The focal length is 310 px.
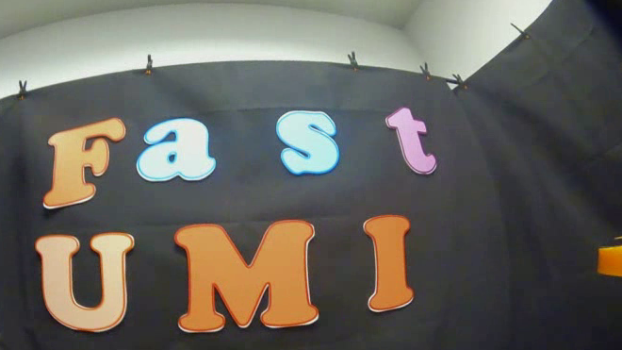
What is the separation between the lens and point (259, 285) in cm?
66.9

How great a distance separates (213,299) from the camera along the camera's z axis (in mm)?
638

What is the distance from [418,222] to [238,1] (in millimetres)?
1469

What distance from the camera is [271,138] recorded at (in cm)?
82.2

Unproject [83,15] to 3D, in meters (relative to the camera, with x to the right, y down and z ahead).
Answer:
(-1.126, -1.119, 1.114)

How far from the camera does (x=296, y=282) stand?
2.267 feet

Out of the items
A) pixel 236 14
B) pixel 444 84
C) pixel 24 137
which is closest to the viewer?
pixel 24 137

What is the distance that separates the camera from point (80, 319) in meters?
0.527

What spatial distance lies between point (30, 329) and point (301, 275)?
846 millimetres

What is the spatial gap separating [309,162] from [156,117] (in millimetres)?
469

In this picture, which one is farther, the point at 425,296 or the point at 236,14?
the point at 236,14

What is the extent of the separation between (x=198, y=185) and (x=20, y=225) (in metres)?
0.602

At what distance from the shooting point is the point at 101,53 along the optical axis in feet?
3.168

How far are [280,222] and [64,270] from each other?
61.3 centimetres

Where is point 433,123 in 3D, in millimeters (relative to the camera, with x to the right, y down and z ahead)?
(432, -208, 964)

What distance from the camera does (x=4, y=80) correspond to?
0.783 metres

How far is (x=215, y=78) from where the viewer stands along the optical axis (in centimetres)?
89.0

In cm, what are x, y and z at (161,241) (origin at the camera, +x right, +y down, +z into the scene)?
(-36.5, 18.6, 65.8)

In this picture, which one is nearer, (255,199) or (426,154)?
(255,199)

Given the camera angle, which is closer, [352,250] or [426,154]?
[352,250]

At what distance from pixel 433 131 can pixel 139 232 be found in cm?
95.3

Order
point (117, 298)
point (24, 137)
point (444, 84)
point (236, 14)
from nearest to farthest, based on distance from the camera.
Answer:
point (117, 298) → point (24, 137) → point (444, 84) → point (236, 14)

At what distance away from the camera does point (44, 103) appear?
740 mm
